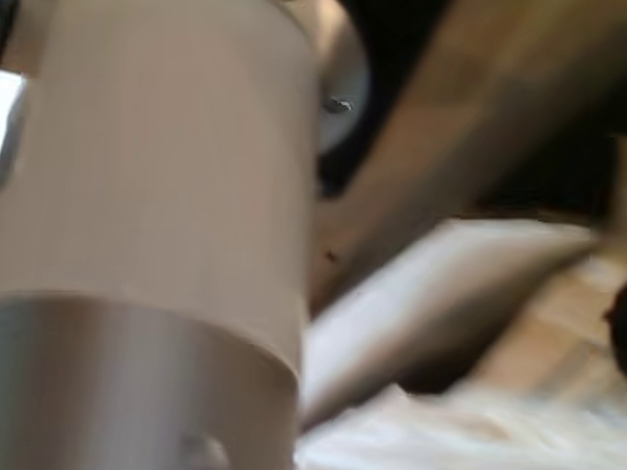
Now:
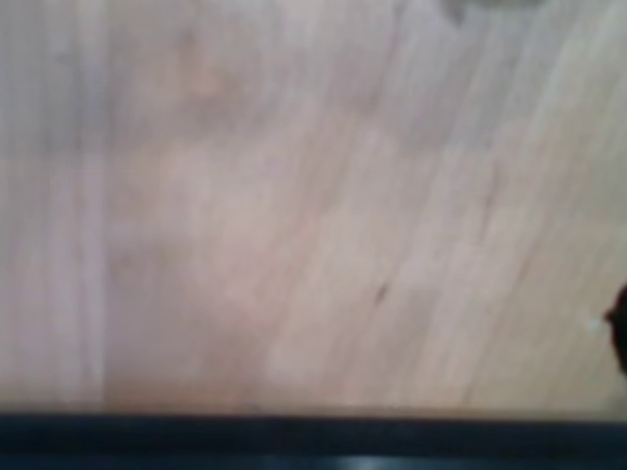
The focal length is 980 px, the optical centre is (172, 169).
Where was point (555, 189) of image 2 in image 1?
out of view
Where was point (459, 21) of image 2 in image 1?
out of view
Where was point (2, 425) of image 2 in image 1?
out of view
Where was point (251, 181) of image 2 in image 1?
out of view
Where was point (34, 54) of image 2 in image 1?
out of view
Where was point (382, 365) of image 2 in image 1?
out of view
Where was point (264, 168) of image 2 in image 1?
out of view
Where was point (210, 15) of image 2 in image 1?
out of view
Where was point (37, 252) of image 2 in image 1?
out of view
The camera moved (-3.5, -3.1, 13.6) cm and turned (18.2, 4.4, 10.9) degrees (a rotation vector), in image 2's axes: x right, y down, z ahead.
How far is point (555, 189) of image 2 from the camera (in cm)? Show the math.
Match in image 1: out of view, so can't triangulate
Depth by eye ≈ 11.5 cm
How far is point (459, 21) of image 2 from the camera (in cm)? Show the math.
Match in image 1: out of view, so can't triangulate
Depth by eye ≈ 10.1 cm
